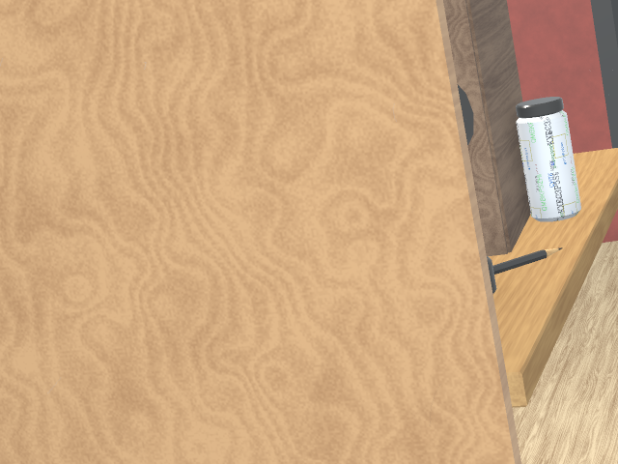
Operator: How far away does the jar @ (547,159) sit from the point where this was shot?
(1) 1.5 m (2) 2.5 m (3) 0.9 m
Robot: (1)
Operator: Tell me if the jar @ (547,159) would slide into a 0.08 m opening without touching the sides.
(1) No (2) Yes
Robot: (2)
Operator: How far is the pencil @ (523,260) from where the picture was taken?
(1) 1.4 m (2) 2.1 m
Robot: (1)
